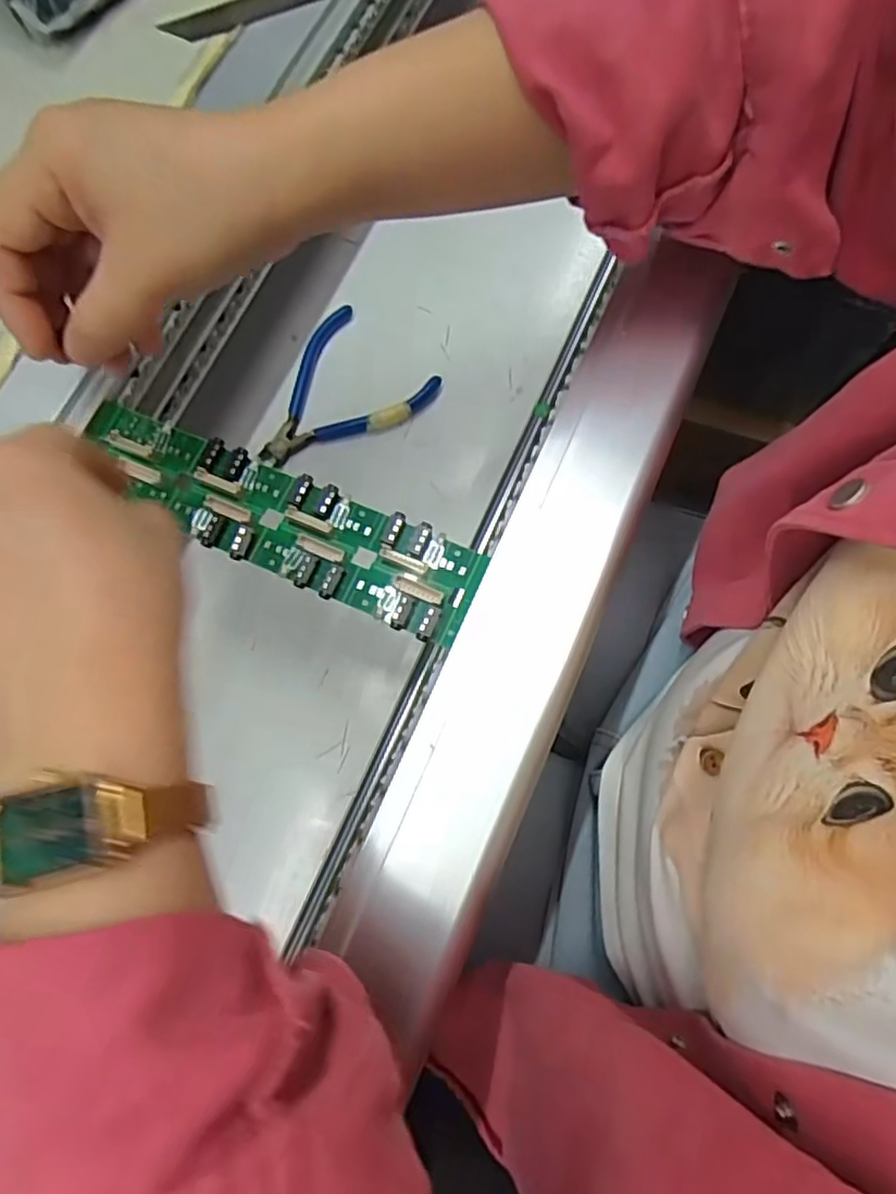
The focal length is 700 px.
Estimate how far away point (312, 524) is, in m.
0.285
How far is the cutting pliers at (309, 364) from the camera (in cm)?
41.4
